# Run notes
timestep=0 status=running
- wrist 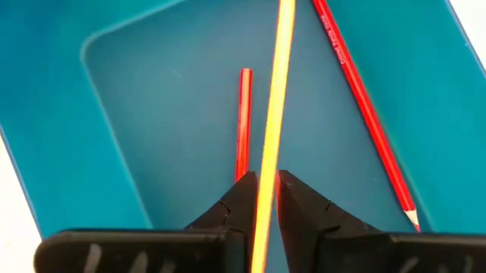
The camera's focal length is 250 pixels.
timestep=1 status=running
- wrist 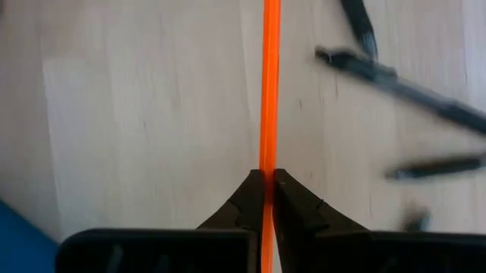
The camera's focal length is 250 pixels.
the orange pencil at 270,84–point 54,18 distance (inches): 7
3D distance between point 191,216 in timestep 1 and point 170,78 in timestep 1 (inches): 4
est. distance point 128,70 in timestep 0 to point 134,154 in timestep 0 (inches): 2
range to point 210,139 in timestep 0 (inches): 6
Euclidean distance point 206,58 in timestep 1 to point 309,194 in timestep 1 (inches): 5
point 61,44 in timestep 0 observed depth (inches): 6
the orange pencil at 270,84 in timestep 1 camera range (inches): 4
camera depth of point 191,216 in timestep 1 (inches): 7
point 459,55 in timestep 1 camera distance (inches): 6
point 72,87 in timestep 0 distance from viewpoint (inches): 5
